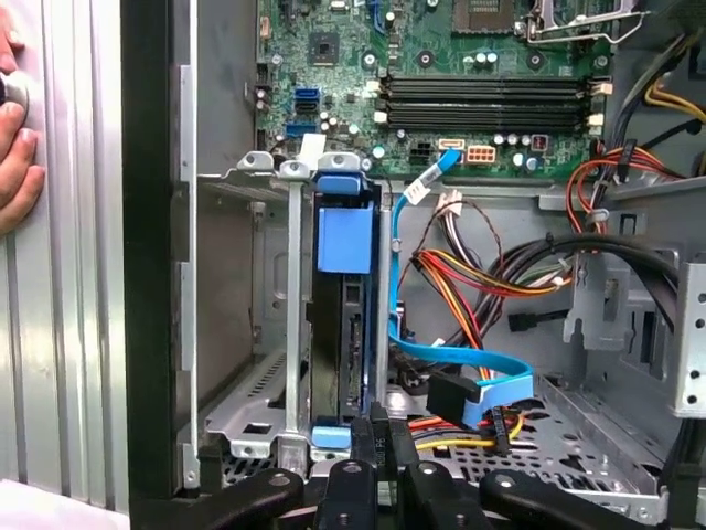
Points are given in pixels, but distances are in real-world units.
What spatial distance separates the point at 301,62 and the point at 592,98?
0.197 meters

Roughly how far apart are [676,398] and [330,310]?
0.140 meters

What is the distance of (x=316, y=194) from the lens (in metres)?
0.180

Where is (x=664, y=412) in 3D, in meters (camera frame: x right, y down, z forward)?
(0.163, 0.074, 0.225)

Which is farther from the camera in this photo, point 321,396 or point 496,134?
point 496,134

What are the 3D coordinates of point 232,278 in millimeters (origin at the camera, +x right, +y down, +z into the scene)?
(-79, 5, 286)

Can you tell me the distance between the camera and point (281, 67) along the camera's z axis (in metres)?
0.308

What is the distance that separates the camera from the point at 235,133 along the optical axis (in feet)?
0.924

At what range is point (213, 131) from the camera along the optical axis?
0.820 ft

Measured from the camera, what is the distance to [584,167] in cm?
27.9

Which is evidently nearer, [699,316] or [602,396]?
[699,316]

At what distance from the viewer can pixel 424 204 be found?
12.53 inches

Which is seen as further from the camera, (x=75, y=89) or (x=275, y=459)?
(x=75, y=89)

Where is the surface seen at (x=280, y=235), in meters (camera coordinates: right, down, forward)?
(-0.055, -0.026, 0.333)

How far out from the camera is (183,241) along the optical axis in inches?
6.80

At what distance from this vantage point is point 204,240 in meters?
0.237

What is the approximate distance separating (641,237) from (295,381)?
0.694 feet

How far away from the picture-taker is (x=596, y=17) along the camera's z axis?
0.273 meters

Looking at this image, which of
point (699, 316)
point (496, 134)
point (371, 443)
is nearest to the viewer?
point (371, 443)

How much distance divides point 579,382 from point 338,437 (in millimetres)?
219

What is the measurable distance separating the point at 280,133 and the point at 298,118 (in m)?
0.016

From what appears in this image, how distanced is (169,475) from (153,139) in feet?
0.436

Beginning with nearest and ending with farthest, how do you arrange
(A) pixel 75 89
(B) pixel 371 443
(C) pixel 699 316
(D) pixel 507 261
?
(B) pixel 371 443
(C) pixel 699 316
(D) pixel 507 261
(A) pixel 75 89
